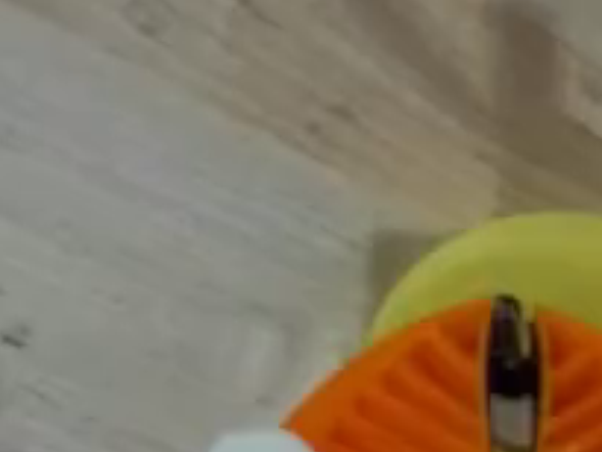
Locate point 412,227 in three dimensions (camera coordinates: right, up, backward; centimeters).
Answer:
(2.4, 0.0, -22.9)

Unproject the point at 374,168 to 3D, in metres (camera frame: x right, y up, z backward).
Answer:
(0.016, 0.012, -0.225)

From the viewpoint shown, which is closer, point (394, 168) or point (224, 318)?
point (394, 168)

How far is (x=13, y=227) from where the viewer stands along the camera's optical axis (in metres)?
0.247

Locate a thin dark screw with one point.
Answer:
[512,344]

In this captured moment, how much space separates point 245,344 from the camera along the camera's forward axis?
247 mm

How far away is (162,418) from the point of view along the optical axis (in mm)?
259

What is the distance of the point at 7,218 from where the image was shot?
0.246 m

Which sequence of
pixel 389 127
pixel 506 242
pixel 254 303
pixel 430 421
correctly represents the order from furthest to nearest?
pixel 254 303 → pixel 389 127 → pixel 506 242 → pixel 430 421

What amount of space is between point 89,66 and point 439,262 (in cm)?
8.2

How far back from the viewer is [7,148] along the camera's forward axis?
24.0cm

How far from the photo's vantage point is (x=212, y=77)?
0.225m

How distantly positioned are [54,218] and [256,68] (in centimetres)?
5.8

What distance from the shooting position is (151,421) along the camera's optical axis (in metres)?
0.260

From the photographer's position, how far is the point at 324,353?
0.801ft

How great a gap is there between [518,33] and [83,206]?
3.94 inches

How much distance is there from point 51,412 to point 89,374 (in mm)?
15

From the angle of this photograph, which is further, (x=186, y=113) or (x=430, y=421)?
(x=186, y=113)
